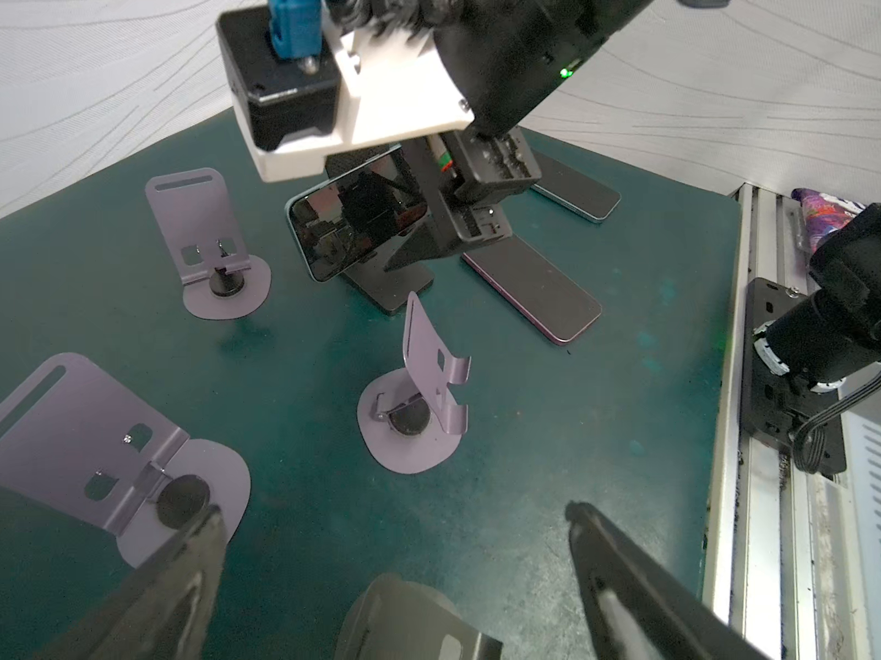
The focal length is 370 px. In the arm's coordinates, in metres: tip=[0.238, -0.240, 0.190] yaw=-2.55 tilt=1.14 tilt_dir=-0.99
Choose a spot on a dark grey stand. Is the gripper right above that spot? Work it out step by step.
Dark grey stand: pixel (406, 617)
Where the gripper would land: (383, 572)
Gap right in the picture ≈ 0.010 m
Gap up in the picture ≈ -0.014 m
Picture right, in the arm's axes = (cos(yaw), sin(yaw)) = (cos(-2.55), sin(-2.55)) = (-0.830, -0.558)
Picture up, in the arm's axes = (-sin(yaw), cos(yaw)) = (0.558, -0.830)
Move = gap right · picture right + gap up · picture up = 0.010 · (-0.830, -0.558) + (-0.014) · (0.558, -0.830) = (-0.016, 0.006) m
Target = tip + move = (0.238, -0.240) + (-0.016, 0.006) = (0.222, -0.234) m
Length of the move = √((-0.016)² + 0.006²) = 0.017 m
Lined up (within 0.02 m)? 0.017 < 0.02, so yes
